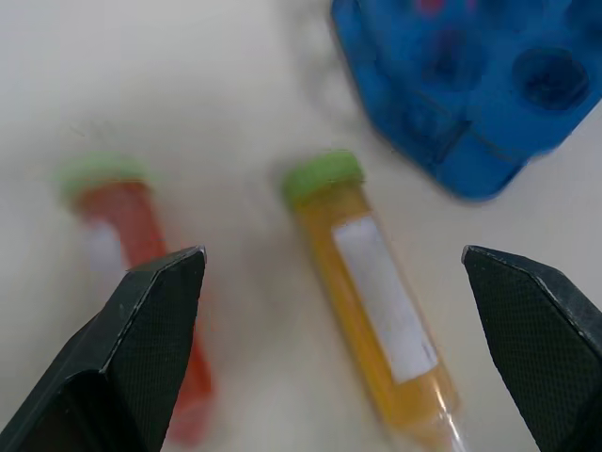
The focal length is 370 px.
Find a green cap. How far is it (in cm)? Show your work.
Pixel: (337, 167)
Edge pixels: (282, 187), (358, 162)
Span in the image = sqrt((358 - 282)^2 + (187 - 162)^2) = 80 px
Real span ≈ 3.2 cm
Distance = focal length * real span / span in the image = 370 * 3.2 / 80 = 14.8 cm
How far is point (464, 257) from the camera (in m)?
0.100
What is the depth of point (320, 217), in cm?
14.6
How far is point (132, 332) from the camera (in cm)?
6.2
